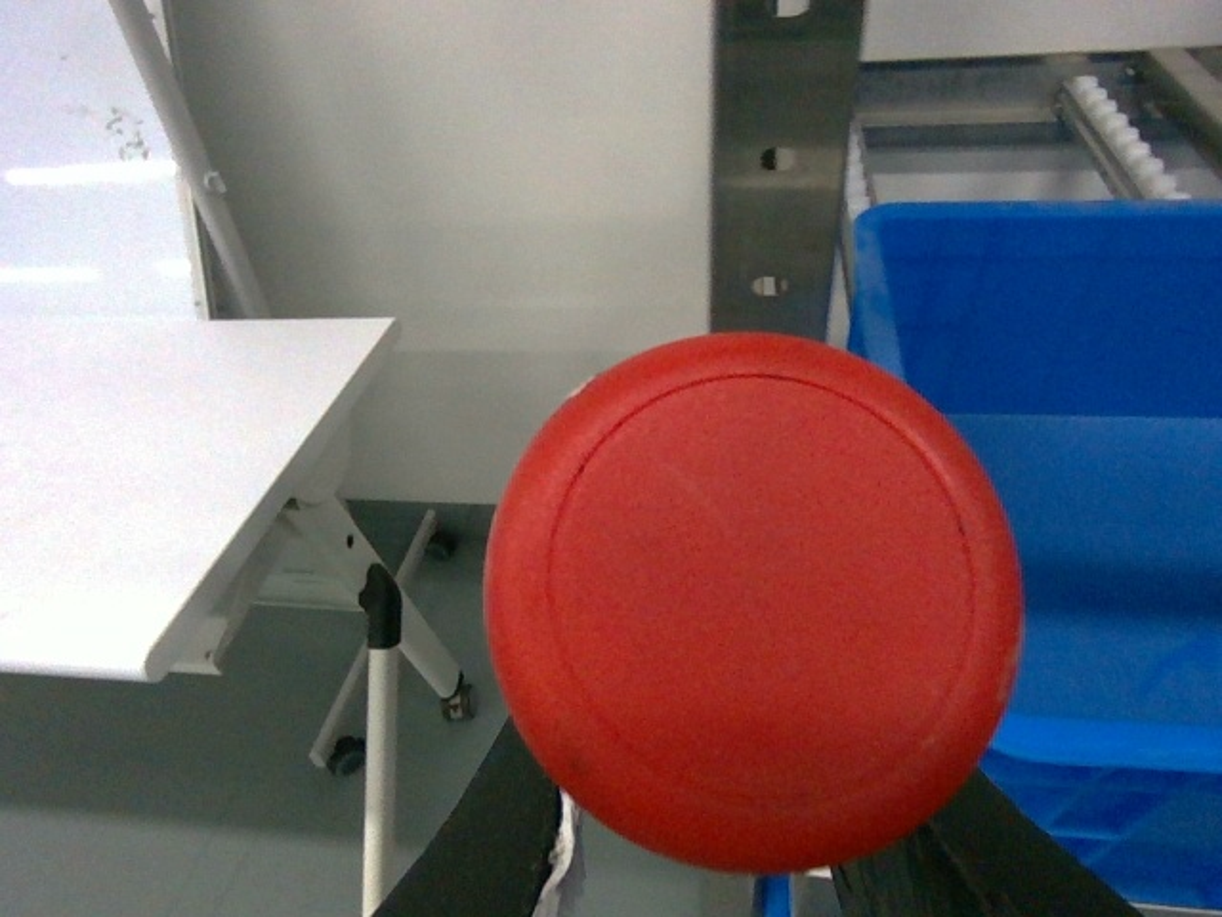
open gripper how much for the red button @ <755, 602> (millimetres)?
44 millimetres.
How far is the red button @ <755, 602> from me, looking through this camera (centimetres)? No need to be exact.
6 centimetres.
